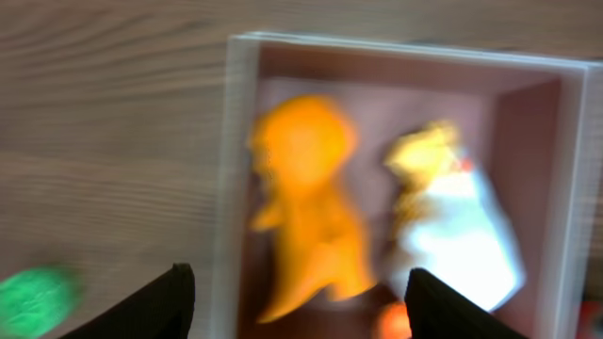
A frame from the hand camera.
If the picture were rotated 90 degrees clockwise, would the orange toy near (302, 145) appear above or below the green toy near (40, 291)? below
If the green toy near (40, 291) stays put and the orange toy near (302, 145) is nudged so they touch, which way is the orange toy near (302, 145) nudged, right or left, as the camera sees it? left
